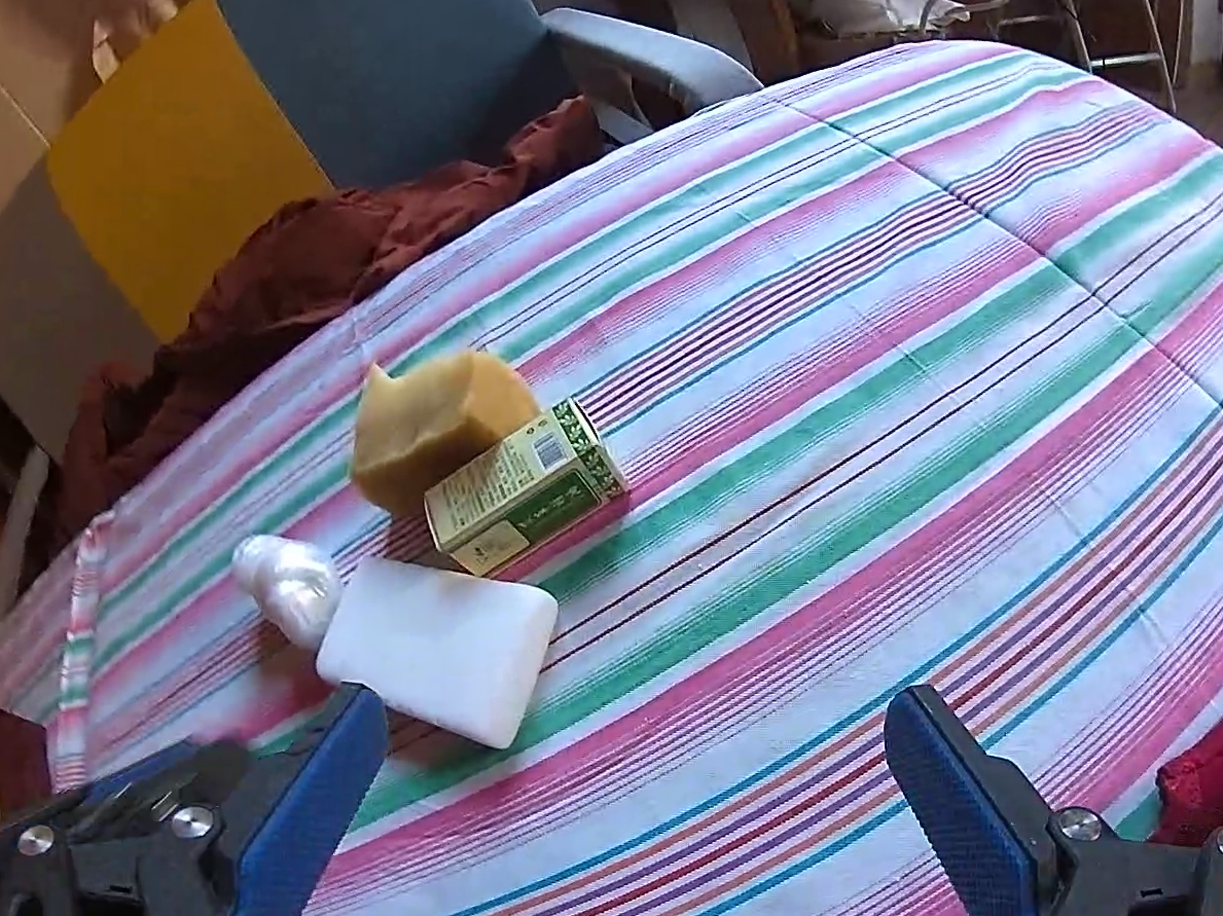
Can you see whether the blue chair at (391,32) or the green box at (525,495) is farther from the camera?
blue chair
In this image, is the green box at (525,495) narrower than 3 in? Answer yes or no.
Yes
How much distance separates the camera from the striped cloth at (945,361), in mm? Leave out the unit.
225
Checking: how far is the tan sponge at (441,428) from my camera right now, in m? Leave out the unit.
0.232
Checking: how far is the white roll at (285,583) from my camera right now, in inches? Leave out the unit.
9.5
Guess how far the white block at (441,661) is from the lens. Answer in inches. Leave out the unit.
8.4
